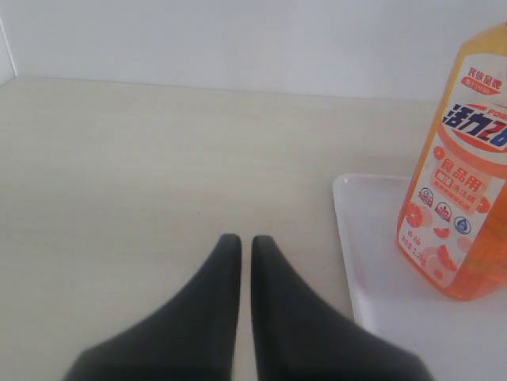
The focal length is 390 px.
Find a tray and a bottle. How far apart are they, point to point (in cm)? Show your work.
Tray: at (458, 337), depth ≈ 29.8 cm
Bottle: at (451, 236), depth ≈ 29.5 cm
Difference in the image plane ≈ 7.7 cm
Depth difference = 29.8 − 29.5 = 0.3 cm
Total distance = √(difference in the image plane² + depth difference²) = √(7.7² + 0.3²) = 7.7 cm
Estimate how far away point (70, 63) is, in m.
0.701
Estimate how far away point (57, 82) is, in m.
0.710
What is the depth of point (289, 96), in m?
0.686
